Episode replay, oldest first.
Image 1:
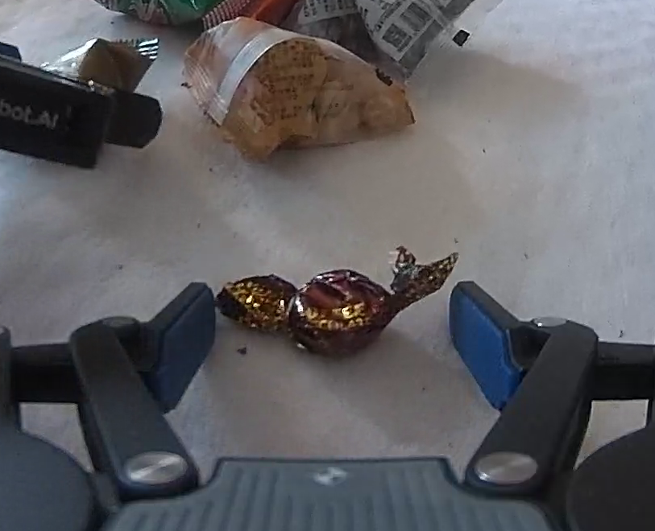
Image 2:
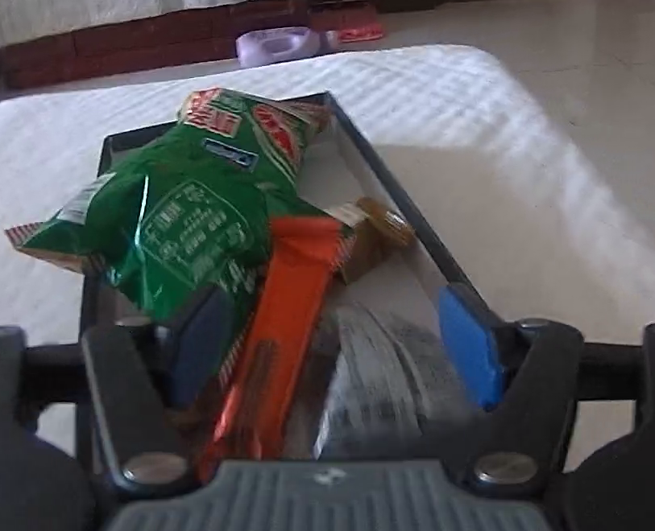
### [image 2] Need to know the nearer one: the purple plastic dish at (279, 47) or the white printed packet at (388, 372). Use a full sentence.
Of the purple plastic dish at (279, 47) and the white printed packet at (388, 372), the shallower in depth is the white printed packet.

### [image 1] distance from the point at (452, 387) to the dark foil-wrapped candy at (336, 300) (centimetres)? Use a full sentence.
The distance from the point at (452, 387) to the dark foil-wrapped candy at (336, 300) is 4.0 centimeters.

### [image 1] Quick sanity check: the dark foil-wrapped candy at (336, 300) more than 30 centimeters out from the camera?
Nope

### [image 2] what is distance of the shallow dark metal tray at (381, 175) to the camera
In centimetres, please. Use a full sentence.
The shallow dark metal tray at (381, 175) lies at roughly 34.0 centimeters from the camera.

